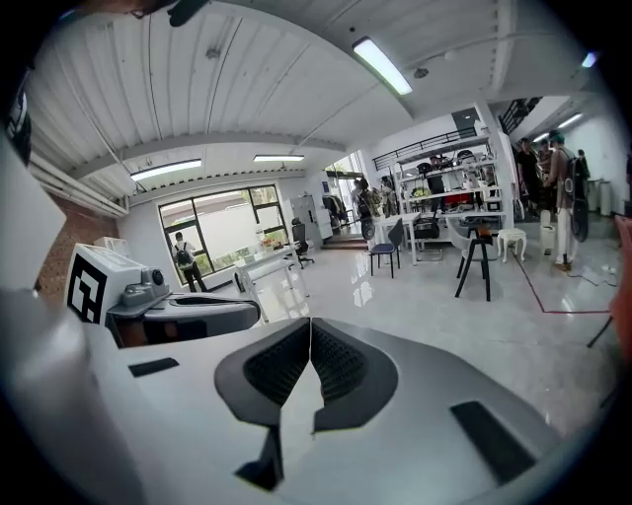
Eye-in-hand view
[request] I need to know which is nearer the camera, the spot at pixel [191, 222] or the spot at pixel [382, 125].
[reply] Should be the spot at pixel [382, 125].
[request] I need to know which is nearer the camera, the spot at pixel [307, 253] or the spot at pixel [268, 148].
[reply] Should be the spot at pixel [268, 148].
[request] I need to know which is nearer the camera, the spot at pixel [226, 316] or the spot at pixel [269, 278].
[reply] Should be the spot at pixel [226, 316].
